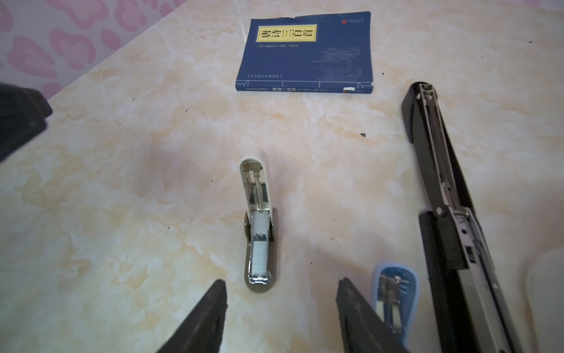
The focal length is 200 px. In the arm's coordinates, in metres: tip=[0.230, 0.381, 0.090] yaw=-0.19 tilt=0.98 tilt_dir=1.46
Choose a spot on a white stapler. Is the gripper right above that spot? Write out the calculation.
White stapler: at (258, 226)
Where the gripper would land: (290, 291)
Error right in the picture: about -0.025 m
Error up in the picture: about 0.046 m
Picture right, in the arm's axes = (cos(yaw), sin(yaw)) = (cos(-0.19), sin(-0.19)) = (0.982, -0.189)
Picture up, in the arm's axes = (-sin(yaw), cos(yaw)) = (0.189, 0.982)
Move = error right * picture right + error up * picture up = -0.025 * (0.982, -0.189) + 0.046 * (0.189, 0.982) = (-0.016, 0.050) m
New position = tip + move = (0.230, 0.381) + (-0.016, 0.050) = (0.214, 0.431) m
Length of the move = sqrt((-0.016)^2 + 0.050^2) = 0.052 m
Lined up (within 0.02 m)? 0.052 >= 0.02, so no
